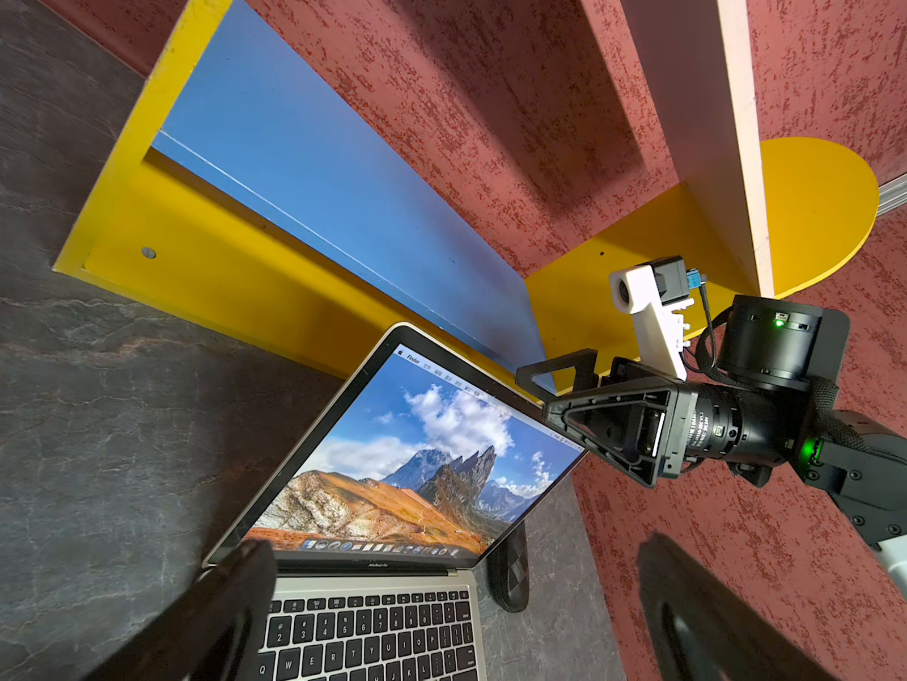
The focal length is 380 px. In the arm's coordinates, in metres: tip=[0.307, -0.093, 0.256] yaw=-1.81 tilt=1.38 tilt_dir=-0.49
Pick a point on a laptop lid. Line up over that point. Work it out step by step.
Laptop lid: pixel (426, 459)
Where the gripper would land: (94, 661)
Offset right in the image ≈ 0.117 m
Offset up in the image ≈ 0.115 m
Image right, in the arm's axes = (cos(yaw), sin(yaw)) = (cos(-1.81), sin(-1.81)) = (-0.237, -0.972)
Image up, in the arm's axes = (-sin(yaw), cos(yaw)) = (0.972, -0.237)
Move = offset right × image right + offset up × image up = 0.117 × (-0.237, -0.972) + 0.115 × (0.972, -0.237) = (0.084, -0.141) m
New position = tip + move = (0.307, -0.093) + (0.084, -0.141) = (0.391, -0.234) m
Distance to move = √(0.084² + (-0.141)²) = 0.164 m
Lined up before the move (within 0.02 m)? 0.164 ≥ 0.02, so no
